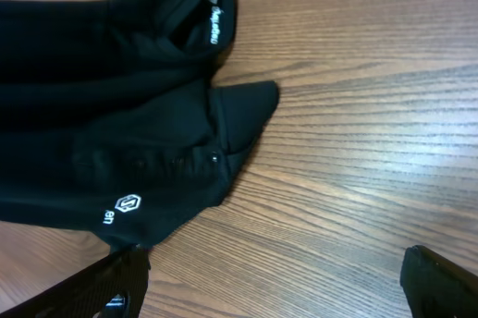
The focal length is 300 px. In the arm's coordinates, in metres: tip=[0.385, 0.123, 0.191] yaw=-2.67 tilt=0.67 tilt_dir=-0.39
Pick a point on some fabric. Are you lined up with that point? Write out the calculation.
Fabric: pixel (120, 142)
Where the gripper would land, going straight down: (376, 201)
Gap right in the image ≈ -0.259 m
Gap up in the image ≈ 0.057 m
Image right, in the arm's axes = (cos(yaw), sin(yaw)) = (cos(-2.67), sin(-2.67)) = (-0.891, -0.454)
Image up, in the arm's axes = (-sin(yaw), cos(yaw)) = (0.454, -0.891)
Move = gap right · image right + gap up · image up = -0.259 · (-0.891, -0.454) + 0.057 · (0.454, -0.891) = (0.257, 0.067) m
Goal = tip + move = (0.385, 0.123) + (0.257, 0.067) = (0.642, 0.190) m
Length of the move = √(0.257² + 0.067²) = 0.266 m
Lined up (within 0.02 m)? 0.266 ≥ 0.02, so no
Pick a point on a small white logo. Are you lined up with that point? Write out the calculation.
Small white logo: pixel (128, 203)
Where the gripper would land, going straight down: (376, 201)
Gap right in the image ≈ -0.250 m
Gap up in the image ≈ -0.010 m
Image right, in the arm's axes = (cos(yaw), sin(yaw)) = (cos(-2.67), sin(-2.67)) = (-0.891, -0.454)
Image up, in the arm's axes = (-sin(yaw), cos(yaw)) = (0.454, -0.891)
Move = gap right · image right + gap up · image up = -0.250 · (-0.891, -0.454) + (-0.010) · (0.454, -0.891) = (0.218, 0.122) m
Goal = tip + move = (0.385, 0.123) + (0.218, 0.122) = (0.603, 0.245) m
Length of the move = √(0.218² + 0.122²) = 0.250 m
Lined up (within 0.02 m)? 0.250 ≥ 0.02, so no
